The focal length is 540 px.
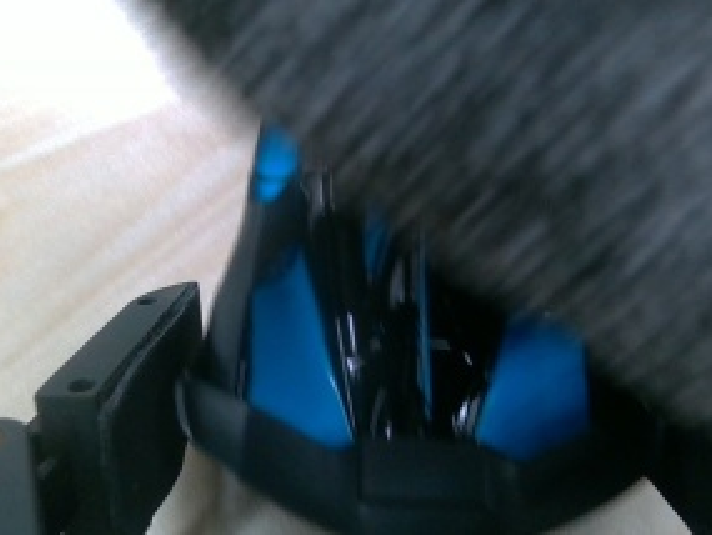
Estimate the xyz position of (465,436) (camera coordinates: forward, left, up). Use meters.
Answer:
(0.070, -0.014, -0.022)

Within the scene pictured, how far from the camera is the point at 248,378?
2.84 inches

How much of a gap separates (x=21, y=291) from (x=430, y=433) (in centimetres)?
9.4

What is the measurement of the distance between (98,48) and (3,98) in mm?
30

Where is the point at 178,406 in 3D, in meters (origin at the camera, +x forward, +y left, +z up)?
(0.076, 0.025, -0.020)

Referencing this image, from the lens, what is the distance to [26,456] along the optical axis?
0.057 metres

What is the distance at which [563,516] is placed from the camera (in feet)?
0.210

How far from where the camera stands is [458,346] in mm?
77

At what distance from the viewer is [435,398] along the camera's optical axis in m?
0.073

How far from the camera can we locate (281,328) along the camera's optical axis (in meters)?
0.076

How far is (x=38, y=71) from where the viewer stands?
148mm

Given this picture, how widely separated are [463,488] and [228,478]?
52 mm

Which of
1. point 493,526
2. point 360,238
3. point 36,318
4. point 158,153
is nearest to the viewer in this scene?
point 493,526

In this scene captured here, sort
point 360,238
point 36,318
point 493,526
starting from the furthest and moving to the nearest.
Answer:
point 36,318, point 360,238, point 493,526

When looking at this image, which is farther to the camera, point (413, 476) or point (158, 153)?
point (158, 153)

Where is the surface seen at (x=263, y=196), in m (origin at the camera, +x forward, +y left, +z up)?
(0.085, 0.015, 0.011)

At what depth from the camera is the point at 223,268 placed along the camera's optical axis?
12.1 cm

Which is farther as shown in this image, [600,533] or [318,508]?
[600,533]

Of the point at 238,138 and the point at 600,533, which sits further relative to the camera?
the point at 238,138

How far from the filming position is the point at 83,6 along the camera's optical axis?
0.164 metres
